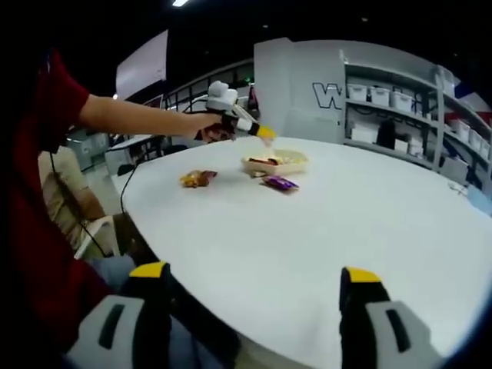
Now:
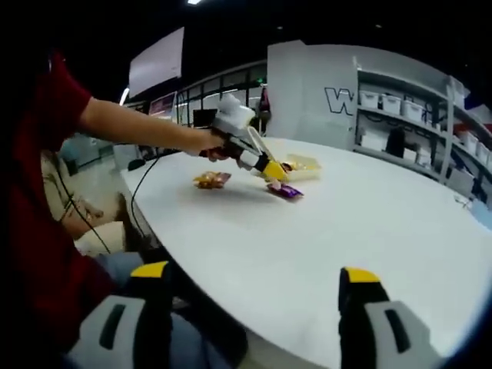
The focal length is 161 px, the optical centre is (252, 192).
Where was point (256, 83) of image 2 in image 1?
[244, 82]
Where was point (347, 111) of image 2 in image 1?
[335, 106]
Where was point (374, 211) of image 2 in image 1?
[370, 200]
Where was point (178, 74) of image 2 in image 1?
[163, 77]
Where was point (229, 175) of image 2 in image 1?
[215, 173]
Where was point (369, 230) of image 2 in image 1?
[366, 219]
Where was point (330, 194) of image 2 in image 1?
[323, 186]
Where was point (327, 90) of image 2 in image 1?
[314, 85]
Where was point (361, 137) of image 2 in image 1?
[351, 130]
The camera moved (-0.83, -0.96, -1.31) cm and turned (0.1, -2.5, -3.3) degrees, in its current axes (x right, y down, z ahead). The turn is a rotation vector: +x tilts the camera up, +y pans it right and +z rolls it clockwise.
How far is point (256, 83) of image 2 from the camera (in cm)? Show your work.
In image 1: (244, 82)
Lens distortion: too large to triangulate
Estimated depth ≈ 298.5 cm
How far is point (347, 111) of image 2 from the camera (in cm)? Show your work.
In image 1: (335, 106)
Lens distortion: too large to triangulate
Estimated depth ≈ 200.4 cm
